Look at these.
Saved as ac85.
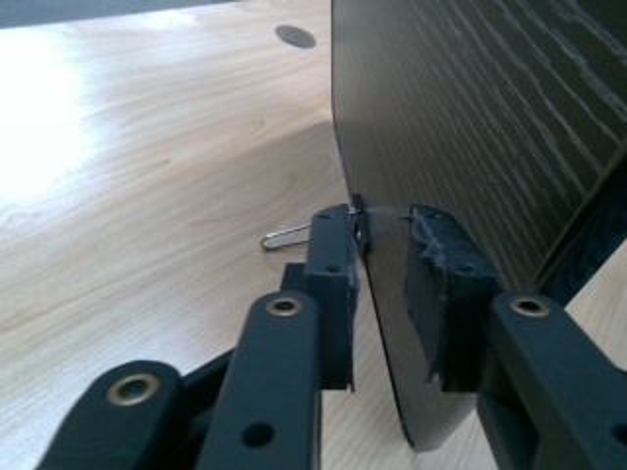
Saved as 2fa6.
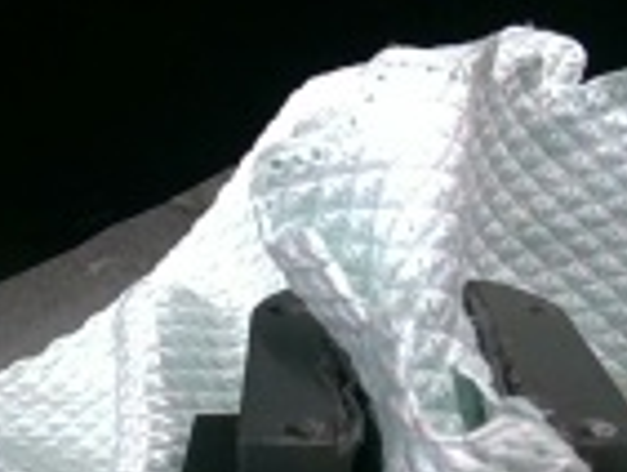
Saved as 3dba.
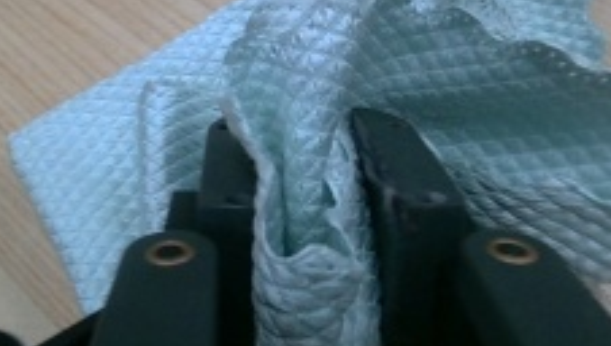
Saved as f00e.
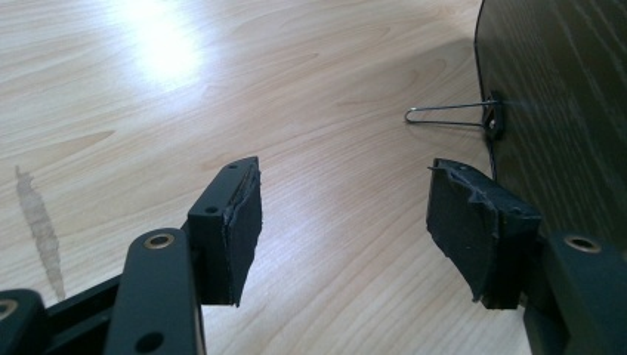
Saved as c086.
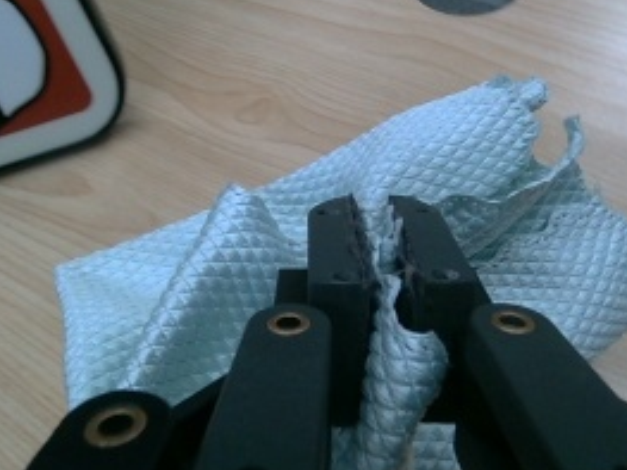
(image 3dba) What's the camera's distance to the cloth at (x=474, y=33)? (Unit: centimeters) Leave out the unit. 9.1
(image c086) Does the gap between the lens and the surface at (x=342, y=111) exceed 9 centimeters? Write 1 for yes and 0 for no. 1
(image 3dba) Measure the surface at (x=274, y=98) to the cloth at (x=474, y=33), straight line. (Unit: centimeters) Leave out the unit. 3.2
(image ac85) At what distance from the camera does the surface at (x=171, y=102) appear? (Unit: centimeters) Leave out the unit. 35.8
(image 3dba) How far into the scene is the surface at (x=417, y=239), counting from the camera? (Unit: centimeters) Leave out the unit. 7.5
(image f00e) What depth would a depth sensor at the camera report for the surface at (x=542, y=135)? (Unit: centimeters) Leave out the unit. 18.6
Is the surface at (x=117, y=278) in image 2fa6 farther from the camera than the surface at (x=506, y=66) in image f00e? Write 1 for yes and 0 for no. 1
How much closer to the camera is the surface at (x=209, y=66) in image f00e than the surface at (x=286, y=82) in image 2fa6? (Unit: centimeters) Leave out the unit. 98.8
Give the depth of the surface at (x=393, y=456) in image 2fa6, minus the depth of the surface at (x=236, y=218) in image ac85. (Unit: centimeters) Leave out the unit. -22.0
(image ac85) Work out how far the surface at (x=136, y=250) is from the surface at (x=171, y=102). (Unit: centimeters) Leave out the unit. 15.4
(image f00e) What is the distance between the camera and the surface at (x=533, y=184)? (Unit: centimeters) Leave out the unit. 19.0
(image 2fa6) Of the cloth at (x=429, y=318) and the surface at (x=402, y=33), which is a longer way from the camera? surface at (x=402, y=33)
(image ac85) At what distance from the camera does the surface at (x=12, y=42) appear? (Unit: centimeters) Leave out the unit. 35.1
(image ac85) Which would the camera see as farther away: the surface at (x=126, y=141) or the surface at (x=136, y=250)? surface at (x=126, y=141)
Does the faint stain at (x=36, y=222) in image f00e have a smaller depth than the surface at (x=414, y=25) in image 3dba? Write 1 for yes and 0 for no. 0
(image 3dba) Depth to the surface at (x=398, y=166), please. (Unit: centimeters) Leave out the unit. 8.3
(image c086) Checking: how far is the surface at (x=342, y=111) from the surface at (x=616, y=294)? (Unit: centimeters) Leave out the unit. 12.3
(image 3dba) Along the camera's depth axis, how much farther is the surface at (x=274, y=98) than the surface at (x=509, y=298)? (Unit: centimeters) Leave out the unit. 2.6
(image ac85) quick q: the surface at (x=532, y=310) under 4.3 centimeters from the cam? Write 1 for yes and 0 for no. 0
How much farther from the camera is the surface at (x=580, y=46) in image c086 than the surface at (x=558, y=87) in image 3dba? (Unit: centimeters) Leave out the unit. 10.2
